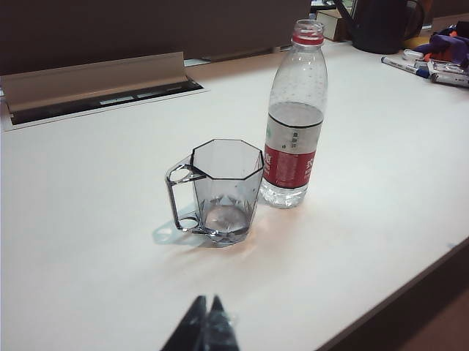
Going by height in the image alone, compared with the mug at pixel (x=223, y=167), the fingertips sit lower.
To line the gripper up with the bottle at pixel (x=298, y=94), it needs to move 3 inches to the right.
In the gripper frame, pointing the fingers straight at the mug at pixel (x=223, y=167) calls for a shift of 1 inch to the left and 4 inches down.
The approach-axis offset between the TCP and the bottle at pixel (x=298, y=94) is 11 inches.
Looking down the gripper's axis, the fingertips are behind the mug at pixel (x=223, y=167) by 11 inches.
